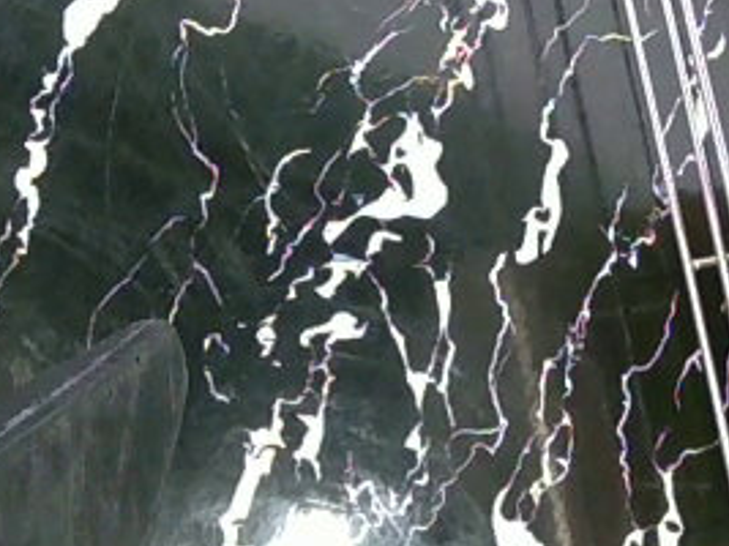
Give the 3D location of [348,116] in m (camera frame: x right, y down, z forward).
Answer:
(-0.005, -0.057, 0.390)

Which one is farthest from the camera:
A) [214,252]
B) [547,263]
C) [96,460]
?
[547,263]

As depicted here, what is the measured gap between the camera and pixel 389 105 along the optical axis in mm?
395

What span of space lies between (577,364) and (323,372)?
0.098m

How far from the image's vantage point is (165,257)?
368 mm

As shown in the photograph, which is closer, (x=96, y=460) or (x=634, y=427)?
(x=96, y=460)

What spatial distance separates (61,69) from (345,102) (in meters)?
0.096

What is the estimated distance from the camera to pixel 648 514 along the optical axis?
1.316 ft

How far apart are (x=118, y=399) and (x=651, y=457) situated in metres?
0.314

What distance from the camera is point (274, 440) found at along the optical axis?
37.0cm

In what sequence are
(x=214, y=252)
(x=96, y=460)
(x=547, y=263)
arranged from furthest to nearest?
1. (x=547, y=263)
2. (x=214, y=252)
3. (x=96, y=460)

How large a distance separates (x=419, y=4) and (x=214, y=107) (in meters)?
0.089

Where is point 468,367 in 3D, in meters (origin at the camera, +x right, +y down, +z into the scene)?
(0.038, 0.034, 0.390)

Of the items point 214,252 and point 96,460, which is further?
point 214,252

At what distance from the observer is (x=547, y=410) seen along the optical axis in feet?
1.299

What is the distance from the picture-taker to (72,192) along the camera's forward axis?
14.27 inches

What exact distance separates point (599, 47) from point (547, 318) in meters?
0.114

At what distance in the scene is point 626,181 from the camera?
417 mm

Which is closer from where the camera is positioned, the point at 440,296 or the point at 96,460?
the point at 96,460

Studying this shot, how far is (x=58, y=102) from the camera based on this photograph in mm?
365

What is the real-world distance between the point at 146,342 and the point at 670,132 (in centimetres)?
33.0

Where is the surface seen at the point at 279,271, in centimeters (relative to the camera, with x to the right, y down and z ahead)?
(-2.8, -0.1, 37.7)

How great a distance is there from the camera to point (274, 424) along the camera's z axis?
14.58 inches
